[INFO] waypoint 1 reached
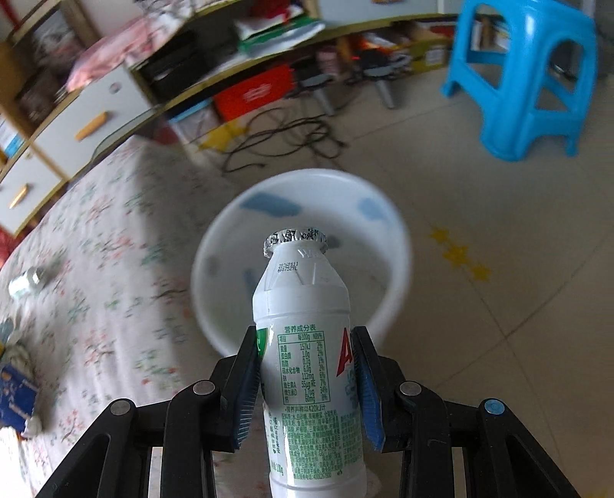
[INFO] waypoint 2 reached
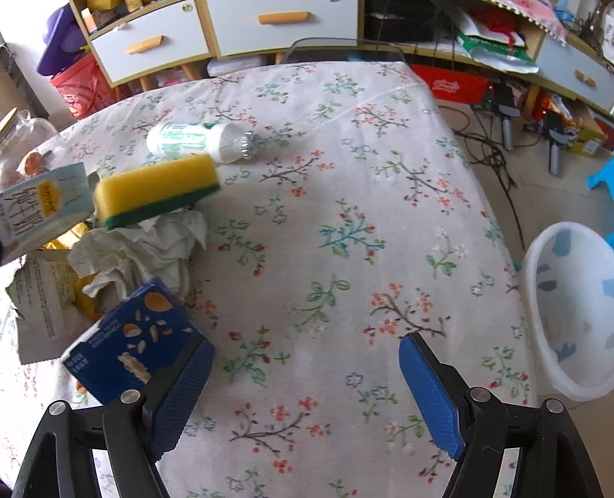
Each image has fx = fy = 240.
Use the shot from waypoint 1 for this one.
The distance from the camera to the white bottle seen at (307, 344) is 89mm.
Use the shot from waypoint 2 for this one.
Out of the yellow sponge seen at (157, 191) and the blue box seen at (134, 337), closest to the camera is the blue box.
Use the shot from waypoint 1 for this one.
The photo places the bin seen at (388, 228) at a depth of 204mm.
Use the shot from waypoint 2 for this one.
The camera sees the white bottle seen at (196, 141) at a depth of 199mm.
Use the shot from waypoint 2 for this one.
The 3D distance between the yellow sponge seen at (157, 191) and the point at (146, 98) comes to 296mm.
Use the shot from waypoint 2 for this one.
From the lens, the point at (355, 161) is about 206mm away.
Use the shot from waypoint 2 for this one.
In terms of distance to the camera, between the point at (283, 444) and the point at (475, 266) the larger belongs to the point at (475, 266).
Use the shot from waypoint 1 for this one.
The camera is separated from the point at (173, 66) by 468mm.
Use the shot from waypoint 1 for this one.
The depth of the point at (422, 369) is 372mm.
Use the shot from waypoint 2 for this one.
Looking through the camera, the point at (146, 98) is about 298mm away.
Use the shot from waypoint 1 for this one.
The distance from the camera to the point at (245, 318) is 241mm.
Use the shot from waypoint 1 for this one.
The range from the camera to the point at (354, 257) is 280mm.
